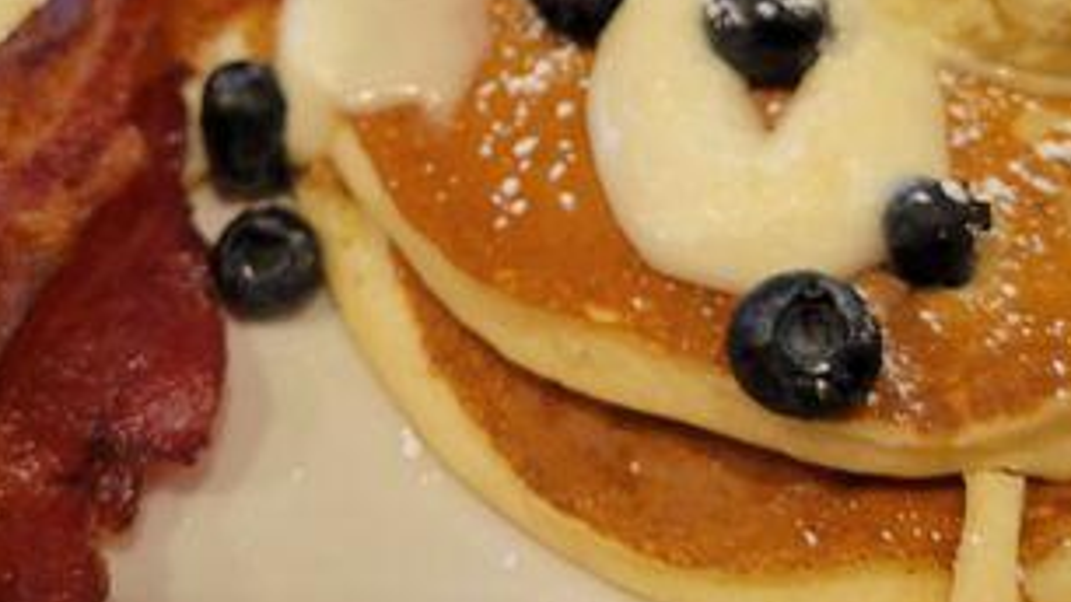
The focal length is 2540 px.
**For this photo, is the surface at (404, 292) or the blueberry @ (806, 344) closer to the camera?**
I'd say the blueberry @ (806, 344).

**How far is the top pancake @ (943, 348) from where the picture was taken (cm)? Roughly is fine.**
Roughly 29 centimeters.

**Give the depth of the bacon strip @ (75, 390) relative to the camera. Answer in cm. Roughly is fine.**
31 centimeters, roughly.

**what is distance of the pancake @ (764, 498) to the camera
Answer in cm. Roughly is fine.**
29 centimeters, roughly.

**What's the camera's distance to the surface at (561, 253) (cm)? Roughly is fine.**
Approximately 30 centimeters.

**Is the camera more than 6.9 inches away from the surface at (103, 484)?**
Yes

